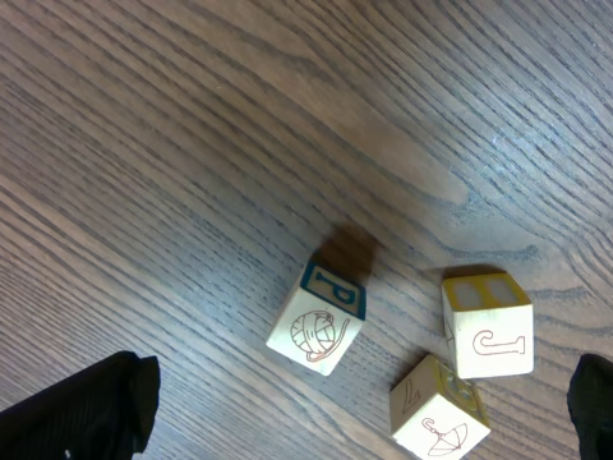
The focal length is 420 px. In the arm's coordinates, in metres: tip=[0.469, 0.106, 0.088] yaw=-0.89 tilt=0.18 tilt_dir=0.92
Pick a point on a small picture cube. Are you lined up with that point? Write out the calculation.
Small picture cube: at (322, 317)
Where the gripper would land: (354, 248)
Gap right in the image ≈ -0.011 m
Gap up in the image ≈ -0.018 m
Image right, in the arm's axes = (cos(yaw), sin(yaw)) = (cos(-0.89), sin(-0.89)) = (0.629, -0.777)
Image up, in the arm's axes = (-sin(yaw), cos(yaw)) = (0.777, 0.629)
Move = gap right × image right + gap up × image up = -0.011 × (0.629, -0.777) + (-0.018) × (0.777, 0.629) = (-0.021, -0.003) m
Target = tip + move = (0.469, 0.106) + (-0.021, -0.003) = (0.448, 0.103) m
Length of the move = √((-0.021)² + (-0.003)²) = 0.021 m
Lined up (within 0.02 m)? 0.021 ≥ 0.02, so no
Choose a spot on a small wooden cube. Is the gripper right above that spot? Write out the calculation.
Small wooden cube: at (487, 302)
Where the gripper would land: (354, 248)
Gap right in the image ≈ 0.052 m
Gap up in the image ≈ -0.012 m
Image right, in the arm's axes = (cos(yaw), sin(yaw)) = (cos(-0.89), sin(-0.89)) = (0.629, -0.777)
Image up, in the arm's axes = (-sin(yaw), cos(yaw)) = (0.777, 0.629)
Move = gap right × image right + gap up × image up = 0.052 × (0.629, -0.777) + (-0.012) × (0.777, 0.629) = (0.023, -0.048) m
Target = tip + move = (0.469, 0.106) + (0.023, -0.048) = (0.492, 0.058) m
Length of the move = √(0.023² + (-0.048)²) = 0.053 m
Lined up (within 0.02 m)? 0.053 ≥ 0.02, so no
